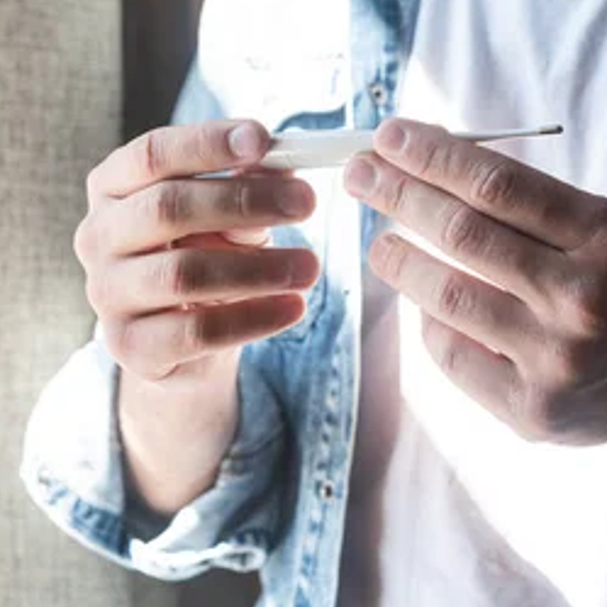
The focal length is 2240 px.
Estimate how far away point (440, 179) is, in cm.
73.7
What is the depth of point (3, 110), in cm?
91.8
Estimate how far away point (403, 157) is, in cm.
73.9
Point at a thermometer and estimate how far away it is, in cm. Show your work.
Location: (362, 142)
Endpoints: (264, 159), (561, 130)
Span in pixels = √((561 - 264)² + (159 - 130)²) = 298 px
True span ≈ 10.2 cm
Depth = focal length · true span / span in pixels = 2240 · 10.2 / 298 = 76.7 cm
